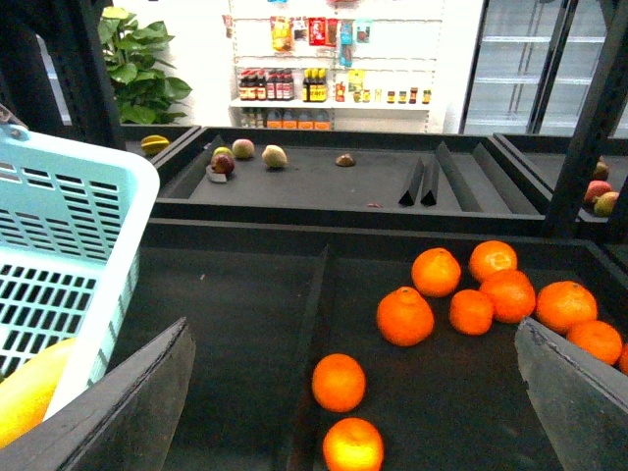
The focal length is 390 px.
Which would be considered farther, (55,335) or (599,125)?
(599,125)

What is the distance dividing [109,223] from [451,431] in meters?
0.513

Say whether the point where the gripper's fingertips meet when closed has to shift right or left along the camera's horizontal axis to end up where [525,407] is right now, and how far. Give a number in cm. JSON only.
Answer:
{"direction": "right", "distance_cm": 4.1}

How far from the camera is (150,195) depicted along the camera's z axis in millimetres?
318

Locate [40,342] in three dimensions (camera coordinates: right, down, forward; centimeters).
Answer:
(-29.3, 11.0, 41.5)

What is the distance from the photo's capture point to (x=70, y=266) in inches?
18.54

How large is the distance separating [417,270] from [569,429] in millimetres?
709

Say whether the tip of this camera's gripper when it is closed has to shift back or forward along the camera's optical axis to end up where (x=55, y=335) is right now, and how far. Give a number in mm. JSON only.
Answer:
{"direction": "forward", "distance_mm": 316}

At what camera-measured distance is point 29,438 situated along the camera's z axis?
6.3 centimetres

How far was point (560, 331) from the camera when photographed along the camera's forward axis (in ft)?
2.165

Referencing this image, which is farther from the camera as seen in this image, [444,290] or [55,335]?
[444,290]

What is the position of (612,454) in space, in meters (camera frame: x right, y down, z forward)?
(0.053, 0.038, 0.069)

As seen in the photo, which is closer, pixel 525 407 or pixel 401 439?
pixel 525 407

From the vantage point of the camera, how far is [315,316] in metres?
0.663

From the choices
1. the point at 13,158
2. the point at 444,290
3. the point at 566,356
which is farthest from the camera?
the point at 444,290

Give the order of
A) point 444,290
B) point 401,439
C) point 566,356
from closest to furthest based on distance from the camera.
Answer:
1. point 566,356
2. point 401,439
3. point 444,290

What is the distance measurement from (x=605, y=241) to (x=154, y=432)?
1028mm

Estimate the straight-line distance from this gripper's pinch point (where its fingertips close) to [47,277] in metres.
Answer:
0.476

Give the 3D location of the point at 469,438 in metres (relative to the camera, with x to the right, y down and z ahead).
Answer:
(0.213, 0.271, 0.530)

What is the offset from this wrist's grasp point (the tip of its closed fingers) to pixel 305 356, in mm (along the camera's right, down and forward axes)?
(-21, 152, 484)

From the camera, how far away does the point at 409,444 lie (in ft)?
1.730

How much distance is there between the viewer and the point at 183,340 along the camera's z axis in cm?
9.3

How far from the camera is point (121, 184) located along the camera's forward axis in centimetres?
36.2

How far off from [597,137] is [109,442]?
0.905 meters

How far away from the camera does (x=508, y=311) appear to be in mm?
677

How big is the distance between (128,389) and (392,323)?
2.005ft

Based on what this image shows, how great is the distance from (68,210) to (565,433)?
44.6 cm
